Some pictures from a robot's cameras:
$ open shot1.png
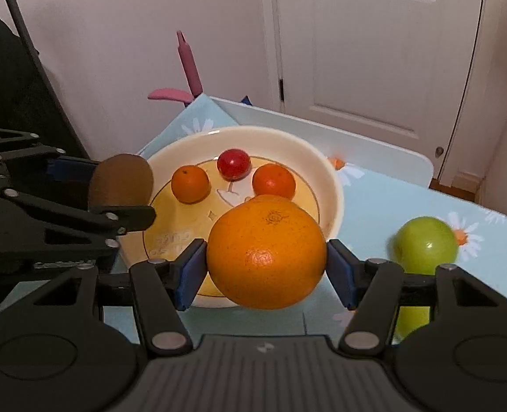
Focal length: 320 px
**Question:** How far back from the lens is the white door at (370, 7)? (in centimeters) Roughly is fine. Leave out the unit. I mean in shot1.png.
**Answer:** 92

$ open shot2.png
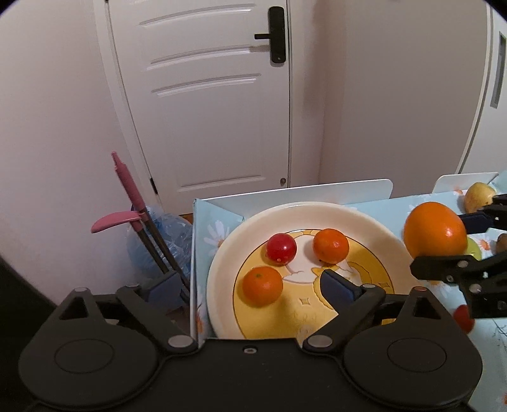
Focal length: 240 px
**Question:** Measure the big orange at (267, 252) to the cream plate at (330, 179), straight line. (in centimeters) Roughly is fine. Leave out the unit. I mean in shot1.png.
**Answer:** 18

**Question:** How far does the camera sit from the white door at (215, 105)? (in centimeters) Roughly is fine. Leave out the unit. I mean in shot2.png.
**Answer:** 99

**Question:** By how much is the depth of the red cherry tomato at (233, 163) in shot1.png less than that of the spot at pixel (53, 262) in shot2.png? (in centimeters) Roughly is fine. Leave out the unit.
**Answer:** 15

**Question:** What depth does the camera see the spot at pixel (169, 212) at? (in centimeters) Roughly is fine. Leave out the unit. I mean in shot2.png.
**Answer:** 140

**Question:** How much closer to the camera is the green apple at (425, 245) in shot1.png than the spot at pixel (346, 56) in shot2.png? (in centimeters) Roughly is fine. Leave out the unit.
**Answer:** 52

